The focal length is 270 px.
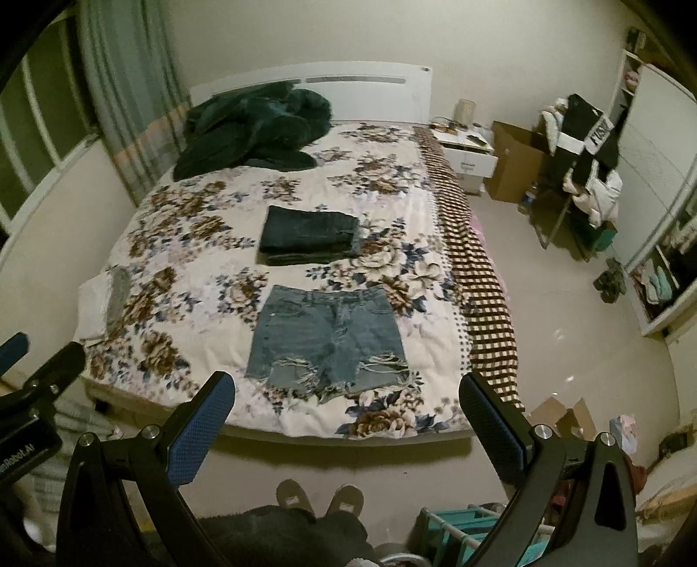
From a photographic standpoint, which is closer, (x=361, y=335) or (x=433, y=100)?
(x=361, y=335)

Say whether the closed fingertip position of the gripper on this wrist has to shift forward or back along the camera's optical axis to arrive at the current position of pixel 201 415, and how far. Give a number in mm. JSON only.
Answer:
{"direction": "back", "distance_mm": 34}

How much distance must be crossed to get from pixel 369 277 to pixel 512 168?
5.494ft

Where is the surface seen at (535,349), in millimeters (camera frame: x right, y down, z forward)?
(1071, 299, 1205)

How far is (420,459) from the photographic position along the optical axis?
37.50 inches

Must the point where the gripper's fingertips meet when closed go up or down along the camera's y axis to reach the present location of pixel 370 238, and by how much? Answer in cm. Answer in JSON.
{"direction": "up", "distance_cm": 24.7}

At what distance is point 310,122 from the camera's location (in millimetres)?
1372

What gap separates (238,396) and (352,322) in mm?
399

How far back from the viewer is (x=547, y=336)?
1241 millimetres

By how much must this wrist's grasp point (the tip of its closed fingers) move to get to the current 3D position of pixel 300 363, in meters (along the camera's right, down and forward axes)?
(-0.125, 0.151, 0.600)

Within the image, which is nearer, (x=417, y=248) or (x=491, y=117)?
(x=417, y=248)

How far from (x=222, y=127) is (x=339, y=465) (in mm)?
1784

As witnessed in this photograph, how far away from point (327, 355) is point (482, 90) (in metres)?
2.15

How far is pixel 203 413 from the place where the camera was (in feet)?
0.32

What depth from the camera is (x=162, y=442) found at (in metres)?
0.07

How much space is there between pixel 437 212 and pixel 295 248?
604 millimetres

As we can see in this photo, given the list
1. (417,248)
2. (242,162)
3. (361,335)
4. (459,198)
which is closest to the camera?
(361,335)

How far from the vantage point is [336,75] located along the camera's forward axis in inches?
53.81

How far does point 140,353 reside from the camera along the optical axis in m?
0.73

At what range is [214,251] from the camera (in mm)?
949

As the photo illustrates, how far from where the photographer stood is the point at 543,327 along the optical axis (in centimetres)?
127.7

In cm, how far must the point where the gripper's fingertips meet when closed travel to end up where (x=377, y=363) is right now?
62.0

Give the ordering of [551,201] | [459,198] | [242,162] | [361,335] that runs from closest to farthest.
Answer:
[361,335] < [459,198] < [242,162] < [551,201]

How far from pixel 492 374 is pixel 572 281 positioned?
1.50 meters

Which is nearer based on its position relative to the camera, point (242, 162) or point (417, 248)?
point (417, 248)

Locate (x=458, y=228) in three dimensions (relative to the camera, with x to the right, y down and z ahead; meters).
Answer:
(0.448, -0.269, 0.971)

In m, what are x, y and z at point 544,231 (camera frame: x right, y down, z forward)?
(1.624, -0.528, 1.690)
